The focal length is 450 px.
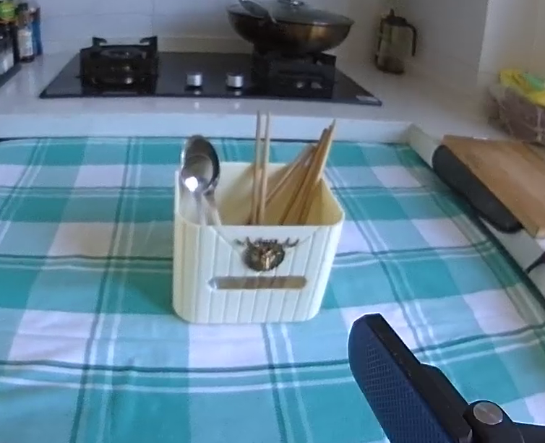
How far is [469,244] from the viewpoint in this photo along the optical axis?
64.7cm

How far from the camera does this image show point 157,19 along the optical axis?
3.981ft

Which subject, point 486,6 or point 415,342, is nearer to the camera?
point 415,342

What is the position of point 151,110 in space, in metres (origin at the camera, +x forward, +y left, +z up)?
(0.800, 0.224, 0.209)

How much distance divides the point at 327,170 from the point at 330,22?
0.403 meters

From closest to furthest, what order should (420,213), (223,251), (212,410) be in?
(212,410)
(223,251)
(420,213)

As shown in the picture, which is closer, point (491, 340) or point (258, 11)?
point (491, 340)

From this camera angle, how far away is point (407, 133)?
919 millimetres

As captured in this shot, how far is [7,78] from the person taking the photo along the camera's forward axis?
916 mm

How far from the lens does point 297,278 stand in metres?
0.442

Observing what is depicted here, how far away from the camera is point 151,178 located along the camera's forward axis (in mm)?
697

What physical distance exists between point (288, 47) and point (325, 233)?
2.290 ft

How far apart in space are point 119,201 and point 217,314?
275 millimetres

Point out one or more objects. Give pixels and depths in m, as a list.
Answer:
- wooden cutting board (525,185): 0.667 m
- teal-and-white checked tablecloth (134,433): 0.335 m
- cream ribbed utensil holder (253,267): 0.422 m
- lidded wok (290,21): 0.918 m

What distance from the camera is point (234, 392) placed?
1.284 ft

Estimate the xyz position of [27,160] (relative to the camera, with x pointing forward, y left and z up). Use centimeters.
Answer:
(69.0, 42.5, 10.6)

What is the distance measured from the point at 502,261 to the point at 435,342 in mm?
215

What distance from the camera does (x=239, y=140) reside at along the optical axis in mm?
847
